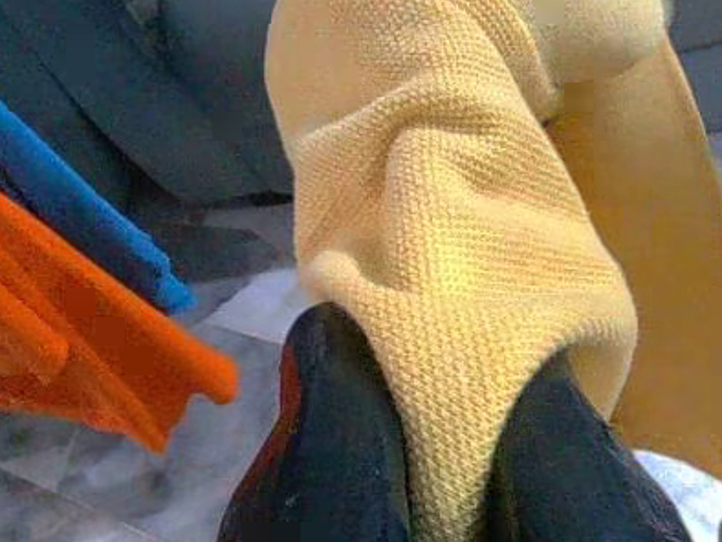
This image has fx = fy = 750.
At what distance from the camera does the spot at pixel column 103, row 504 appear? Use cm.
From the viewpoint of this photo, the spot at pixel column 103, row 504 is 96.2 centimeters away.
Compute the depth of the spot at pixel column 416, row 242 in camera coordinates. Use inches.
The distance between the lens and the spot at pixel column 416, row 242 is 3.3 inches.
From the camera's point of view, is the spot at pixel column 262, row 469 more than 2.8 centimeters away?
Yes
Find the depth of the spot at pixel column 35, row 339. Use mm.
The spot at pixel column 35, row 339 is at a depth of 614 millimeters.
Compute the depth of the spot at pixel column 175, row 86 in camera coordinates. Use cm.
The distance from the camera to the spot at pixel column 175, row 86 is 96.3 centimeters.
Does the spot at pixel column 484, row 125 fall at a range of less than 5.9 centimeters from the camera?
No
